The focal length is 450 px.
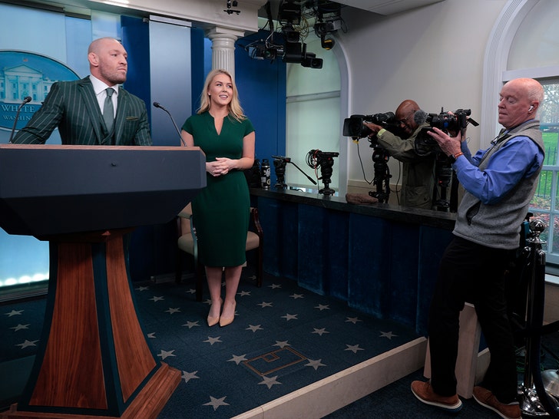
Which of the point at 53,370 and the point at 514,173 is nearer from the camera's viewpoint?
the point at 53,370

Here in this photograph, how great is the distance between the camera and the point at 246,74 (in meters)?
5.12

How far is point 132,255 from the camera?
3869mm

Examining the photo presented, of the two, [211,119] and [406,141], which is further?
[406,141]

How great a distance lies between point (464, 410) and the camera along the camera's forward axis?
84.5 inches

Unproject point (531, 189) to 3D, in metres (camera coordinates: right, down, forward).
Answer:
(1.06, -0.09, 1.91)

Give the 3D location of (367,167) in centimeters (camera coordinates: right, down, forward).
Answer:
(102, -49, 525)

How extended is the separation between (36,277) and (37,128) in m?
2.42

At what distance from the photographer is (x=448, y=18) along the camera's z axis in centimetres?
430

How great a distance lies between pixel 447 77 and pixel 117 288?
3844 mm

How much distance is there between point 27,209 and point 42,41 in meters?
2.85

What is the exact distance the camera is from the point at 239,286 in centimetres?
372

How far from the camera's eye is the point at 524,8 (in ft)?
12.1

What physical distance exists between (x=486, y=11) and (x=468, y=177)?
2.82 meters

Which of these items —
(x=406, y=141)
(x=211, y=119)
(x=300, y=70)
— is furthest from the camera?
(x=300, y=70)

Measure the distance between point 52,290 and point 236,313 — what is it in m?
1.69

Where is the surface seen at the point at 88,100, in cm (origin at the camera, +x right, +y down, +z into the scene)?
(-71, -41, 169)

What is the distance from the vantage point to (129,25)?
3828 mm

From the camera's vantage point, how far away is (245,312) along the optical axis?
312 cm

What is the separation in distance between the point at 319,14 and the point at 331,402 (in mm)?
4213

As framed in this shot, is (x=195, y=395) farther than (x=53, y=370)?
Yes

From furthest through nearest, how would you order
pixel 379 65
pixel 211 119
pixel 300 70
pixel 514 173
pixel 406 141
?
pixel 300 70
pixel 379 65
pixel 406 141
pixel 211 119
pixel 514 173

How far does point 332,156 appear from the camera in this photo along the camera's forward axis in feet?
12.6
